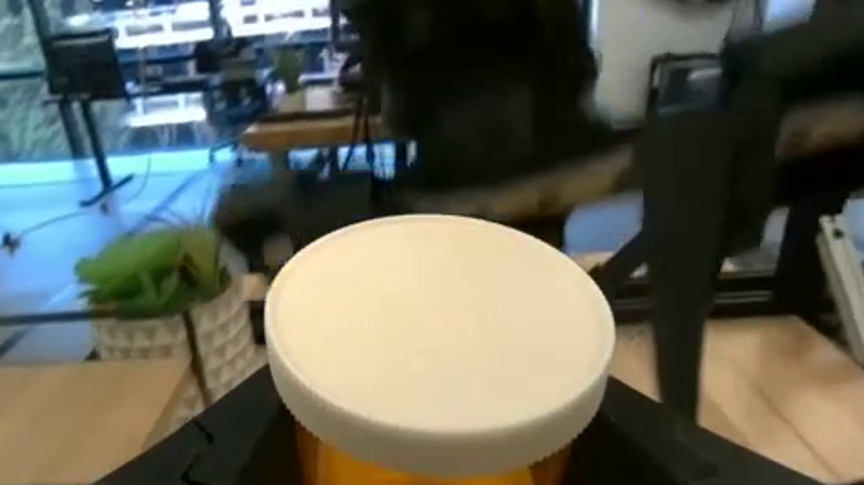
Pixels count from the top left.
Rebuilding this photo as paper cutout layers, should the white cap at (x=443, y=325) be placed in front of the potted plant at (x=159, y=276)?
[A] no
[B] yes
[B]
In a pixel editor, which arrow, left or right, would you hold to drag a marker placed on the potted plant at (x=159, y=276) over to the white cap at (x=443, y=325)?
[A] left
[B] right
[B]
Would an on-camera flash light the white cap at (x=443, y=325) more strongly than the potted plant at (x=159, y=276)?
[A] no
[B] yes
[B]
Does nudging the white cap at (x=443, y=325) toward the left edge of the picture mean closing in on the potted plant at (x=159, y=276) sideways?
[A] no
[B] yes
[B]
